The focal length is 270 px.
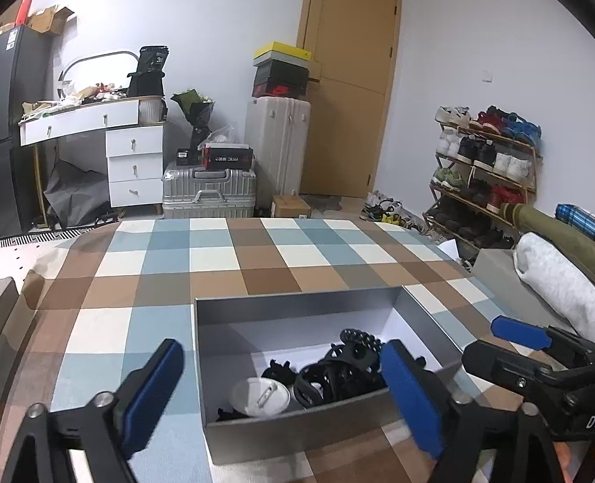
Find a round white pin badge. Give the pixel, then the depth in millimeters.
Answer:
(260,396), 165 millimeters

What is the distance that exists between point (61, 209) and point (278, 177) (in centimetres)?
137.1

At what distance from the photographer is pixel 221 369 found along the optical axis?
0.626 ft

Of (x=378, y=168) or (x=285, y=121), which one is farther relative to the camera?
(x=378, y=168)

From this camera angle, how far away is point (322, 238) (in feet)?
1.516

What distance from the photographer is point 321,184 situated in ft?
7.417

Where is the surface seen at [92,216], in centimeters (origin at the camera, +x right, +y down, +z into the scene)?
(-122.2, -18.9, 129.1)

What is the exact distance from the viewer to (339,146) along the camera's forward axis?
7.086 ft

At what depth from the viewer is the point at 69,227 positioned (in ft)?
4.036

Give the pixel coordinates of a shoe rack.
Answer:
(485, 172)

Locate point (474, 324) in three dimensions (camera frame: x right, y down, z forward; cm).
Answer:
(24.5, 10.5, 30.1)

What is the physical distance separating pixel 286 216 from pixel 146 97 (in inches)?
40.50

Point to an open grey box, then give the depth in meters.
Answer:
[295,427], 0.115 meters

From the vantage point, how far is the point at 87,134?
1.377m

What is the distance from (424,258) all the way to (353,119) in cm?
195.3

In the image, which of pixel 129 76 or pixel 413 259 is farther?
pixel 129 76

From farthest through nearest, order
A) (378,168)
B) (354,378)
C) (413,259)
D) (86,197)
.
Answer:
(378,168), (86,197), (413,259), (354,378)

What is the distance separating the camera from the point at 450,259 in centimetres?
49.3

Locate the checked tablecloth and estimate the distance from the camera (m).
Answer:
(236, 261), 0.351 m

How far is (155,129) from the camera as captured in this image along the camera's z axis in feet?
4.055

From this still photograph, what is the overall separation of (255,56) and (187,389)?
196.5 cm
